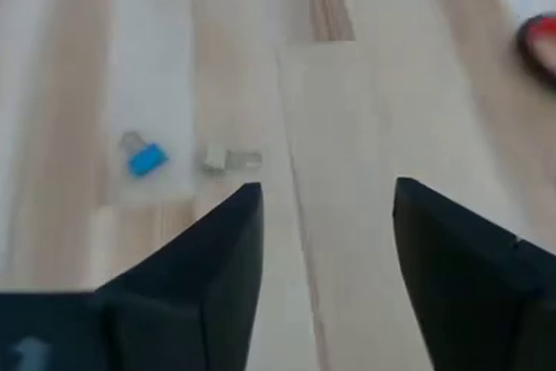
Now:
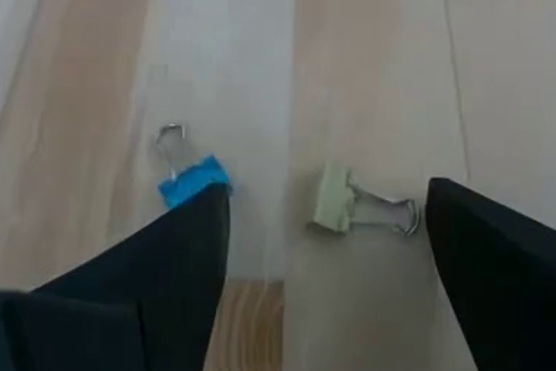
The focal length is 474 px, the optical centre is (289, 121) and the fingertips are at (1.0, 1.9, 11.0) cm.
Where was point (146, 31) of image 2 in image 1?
[109, 79]
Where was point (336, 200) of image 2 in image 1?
[218, 156]
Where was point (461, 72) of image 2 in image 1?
[284, 88]
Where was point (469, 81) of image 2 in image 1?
[287, 92]
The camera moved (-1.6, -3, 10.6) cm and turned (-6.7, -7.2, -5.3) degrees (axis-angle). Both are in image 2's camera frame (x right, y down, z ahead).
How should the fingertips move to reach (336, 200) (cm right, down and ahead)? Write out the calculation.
Match in image 1: (218, 156)
Lens distortion: small
Without the rotation = (218, 156) rotated by (6.7, 7.2, 5.3) degrees = (278, 97)
Disparity in y = 97 - 200 = -103 px
Pixels from centre = 97 - 121 = -24 px
Depth = (focal length * move down - pixels from centre * move ahead) / disparity = (474 * (-3) - (-24) * 10.6) / (-103) = (-1422 - (-254.4)) / (-103) = -1167.6 / (-103) = 11.3 cm
Right of the camera = (x - centre x) * depth / focal length = (336 - 289) * 11.3 / 474 = 1.1 cm
Down from the camera = (y - centre y) * depth / focal length = (200 - 121) * 11.3 / 474 = 1.9 cm
From the fingertips = (right, down, depth) - fingertips = (1.1, 1.9, 11.3) - (1.0, 1.9, 11.0) = (0.1, 0.0, 0.3) cm
Is that point where the fingertips would close? yes
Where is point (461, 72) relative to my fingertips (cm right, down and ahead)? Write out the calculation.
Match in image 1: (284, 88)
Lens distortion: small
Without the rotation = (284, 88) rotated by (6.7, 7.2, 5.3) degrees = (350, 34)
Disparity in x = 350 - 461 = -111 px
Pixels from centre = 350 - 289 = 61 px
Depth = (focal length * move right - pixels from centre * move ahead) / disparity = (474 * (-1.6) - 61 * 10.6) / (-111) = (-758.4 - 646.6) / (-111) = -1405 / (-111) = 12.7 cm
Right of the camera = (x - centre x) * depth / focal length = (461 - 289) * 12.7 / 474 = 4.6 cm
Down from the camera = (y - centre y) * depth / focal length = (72 - 121) * 12.7 / 474 = -1.3 cm
From the fingertips = (right, down, depth) - fingertips = (4.6, -1.3, 12.7) - (1.0, 1.9, 11.0) = (3.6, -3.2, 1.7) cm
Is that point where the fingertips would close? no
